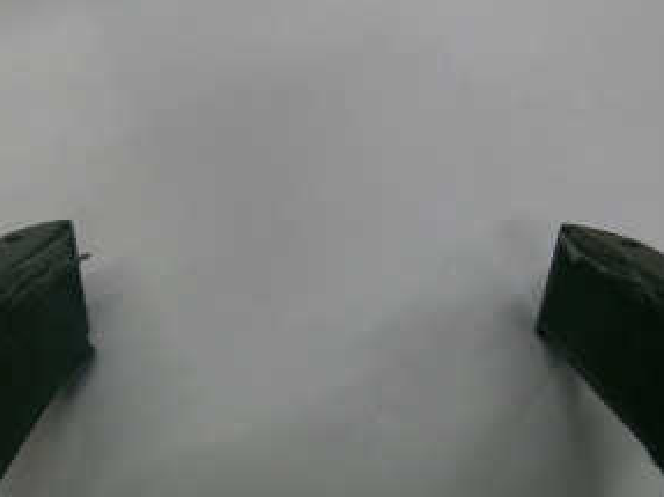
**Has the bare white table @ (311, 130) got more than 5.7 centimeters of space between it and the camera?**
Yes.

**What depth would a depth sensor at the camera report for the point at (98, 366), in cm? Roughly is fine. Answer in a sentence.**
The point at (98, 366) appears at a camera distance of 9 centimeters.

**What distance is the point at (188, 250) from the camera at, in cm? Roughly is fine. Answer in a sentence.**
The distance from the camera to the point at (188, 250) comes out to 10 centimeters.

**When you look at this picture and think about how far things are from the camera, which would you say is nearer, the point at (93, 47) or the point at (190, 426)? Answer in a sentence.**
Comparing the point at (93, 47) with the point at (190, 426), the nearer to the camera is the point at (190, 426).

